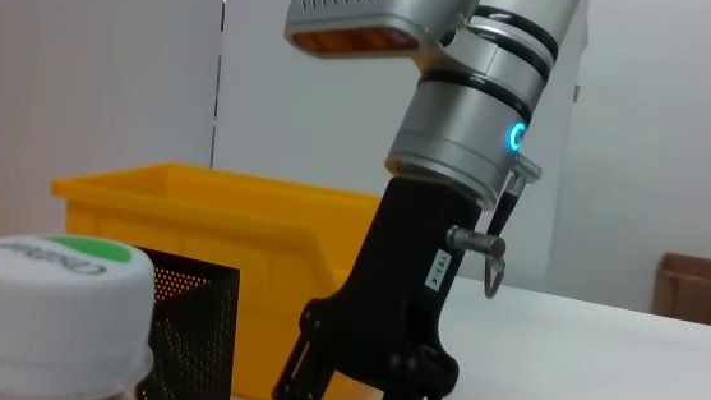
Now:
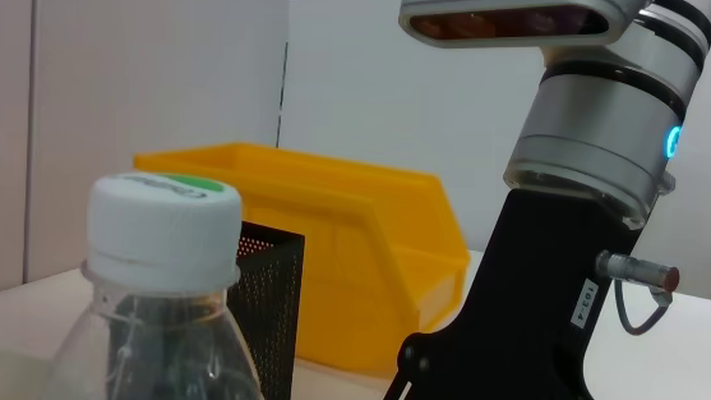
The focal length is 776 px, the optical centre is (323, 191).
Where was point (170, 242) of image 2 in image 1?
[58, 334]
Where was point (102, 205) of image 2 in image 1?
out of view
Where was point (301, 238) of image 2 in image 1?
[236, 272]
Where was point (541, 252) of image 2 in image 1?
moved
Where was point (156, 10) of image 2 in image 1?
[77, 23]
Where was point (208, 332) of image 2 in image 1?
out of view
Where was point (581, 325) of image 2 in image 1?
moved
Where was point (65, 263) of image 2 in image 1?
out of view
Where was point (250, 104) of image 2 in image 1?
[182, 120]
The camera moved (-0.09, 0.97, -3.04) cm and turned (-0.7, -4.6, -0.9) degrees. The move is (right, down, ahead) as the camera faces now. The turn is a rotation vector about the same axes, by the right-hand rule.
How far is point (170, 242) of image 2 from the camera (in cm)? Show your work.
Same point in image 1: (58, 334)
Lens distortion: small
Corrected for the turn = (58, 334) rotated by (0.7, 4.6, 0.9) degrees = (124, 317)
Disparity in y = 317 - 242 = 75 px
Pixels from centre = 317 - 191 = 126 px
Depth = (focal length · move down - pixels from centre · move ahead) / disparity = (776 · 0.97 - 126 · (-3.04)) / 75 = (752.72 - (-383.04)) / 75 = 1135.76 / 75 = 15.1 cm
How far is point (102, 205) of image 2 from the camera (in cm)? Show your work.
Same point in image 1: out of view, so can't triangulate
Estimated depth ≈ 15.5 cm
